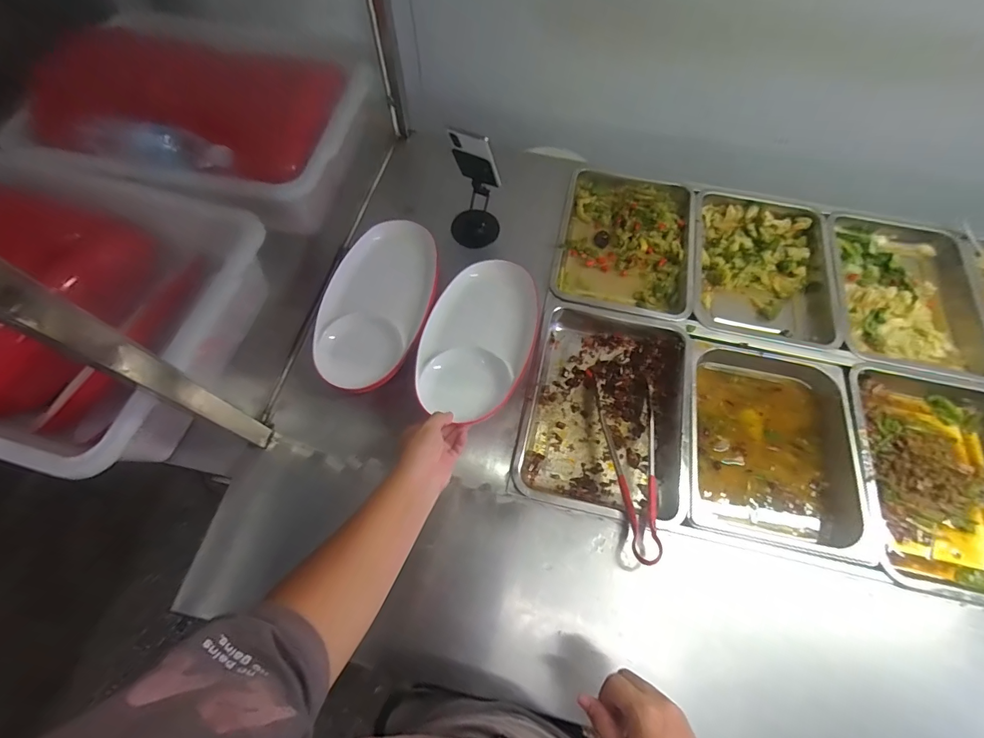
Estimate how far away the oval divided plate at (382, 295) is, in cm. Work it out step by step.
Edge pixels: (413, 221), (337, 387)
Physical span ≈ 31.1 cm
Span in pixels = sqrt((413 - 337)^2 + (387 - 221)^2) = 183 px
Focal length ≈ 420 px
Depth = focal length * physical span / span in pixels = 420 * 31.1 / 183 = 71.4 cm
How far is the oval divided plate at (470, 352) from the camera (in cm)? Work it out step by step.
Edge pixels: (508, 261), (454, 421)
Physical span ≈ 27.3 cm
Span in pixels = sqrt((508 - 454)^2 + (421 - 261)^2) = 169 px
Depth = focal length * physical span / span in pixels = 420 * 27.3 / 169 = 67.8 cm
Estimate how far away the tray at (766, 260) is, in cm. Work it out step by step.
Edge pixels: (764, 200), (764, 337)
Physical span ≈ 27.6 cm
Span in pixels = 337 - 200 = 137 px
Depth = focal length * physical span / span in pixels = 420 * 27.6 / 137 = 84.6 cm
